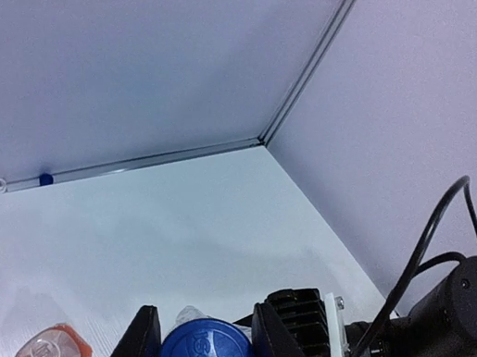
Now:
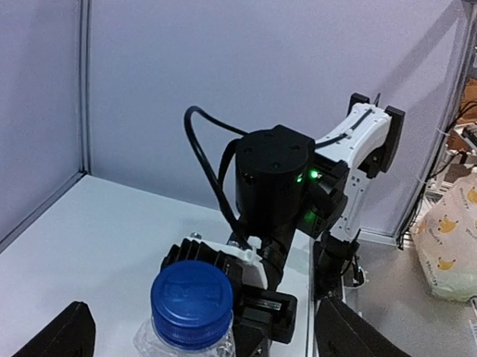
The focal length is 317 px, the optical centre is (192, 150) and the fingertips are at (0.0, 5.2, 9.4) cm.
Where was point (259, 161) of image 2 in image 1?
[466, 306]
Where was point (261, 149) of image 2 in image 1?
[475, 288]
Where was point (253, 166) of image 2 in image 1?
[458, 308]
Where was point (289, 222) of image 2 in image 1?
out of view
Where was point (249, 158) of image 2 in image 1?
[460, 295]
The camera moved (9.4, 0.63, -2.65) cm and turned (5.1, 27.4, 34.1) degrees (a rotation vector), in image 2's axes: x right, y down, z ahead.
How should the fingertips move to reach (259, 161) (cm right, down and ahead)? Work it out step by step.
Match in image 1: (466, 306)
Lens distortion: too large to triangulate
Estimated depth ≈ 24.3 cm
Right of the camera = (x - centre x) · depth / focal length = (259 - 192) · 24.3 / 317 = 5.1 cm
Down from the camera = (y - centre y) · depth / focal length = (161 - 150) · 24.3 / 317 = 0.8 cm
Offset = (right, down, depth) - fingertips = (5.1, 0.8, 24.3) - (0.0, 5.2, 9.4) = (5.1, -4.4, 14.9) cm
If I closed now, would that point be between the fingertips? no
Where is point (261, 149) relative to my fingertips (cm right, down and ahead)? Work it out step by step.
Match in image 1: (475, 288)
Lens distortion: too large to triangulate
Estimated depth ≈ 25.4 cm
Right of the camera = (x - centre x) · depth / focal length = (261 - 192) · 25.4 / 317 = 5.5 cm
Down from the camera = (y - centre y) · depth / focal length = (149 - 150) · 25.4 / 317 = -0.1 cm
Offset = (right, down, depth) - fingertips = (5.5, -0.1, 25.4) - (0.0, 5.2, 9.4) = (5.5, -5.3, 16.0) cm
If I closed now, would that point be between the fingertips? no
